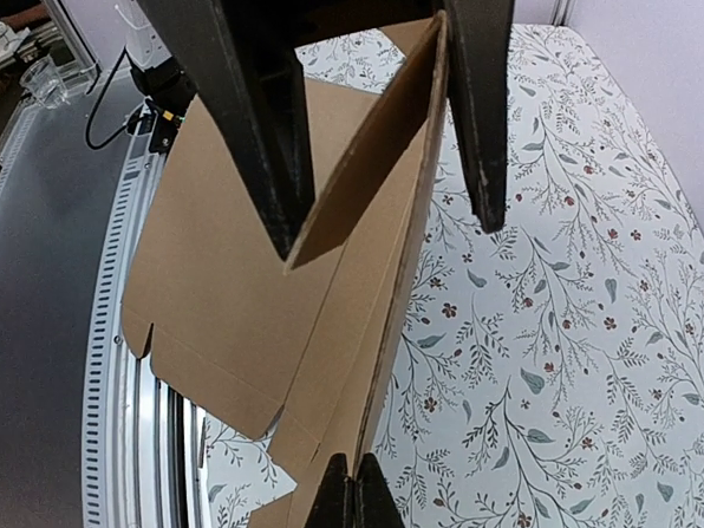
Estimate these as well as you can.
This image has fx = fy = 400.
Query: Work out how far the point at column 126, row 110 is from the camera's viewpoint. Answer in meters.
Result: about 0.632 m
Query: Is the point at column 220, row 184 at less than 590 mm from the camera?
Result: yes
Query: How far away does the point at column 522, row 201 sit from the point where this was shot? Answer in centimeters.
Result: about 48.5 cm
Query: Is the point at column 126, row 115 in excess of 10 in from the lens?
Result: yes
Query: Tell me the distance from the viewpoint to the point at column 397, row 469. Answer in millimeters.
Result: about 362 mm
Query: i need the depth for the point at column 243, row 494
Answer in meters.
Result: about 0.358 m
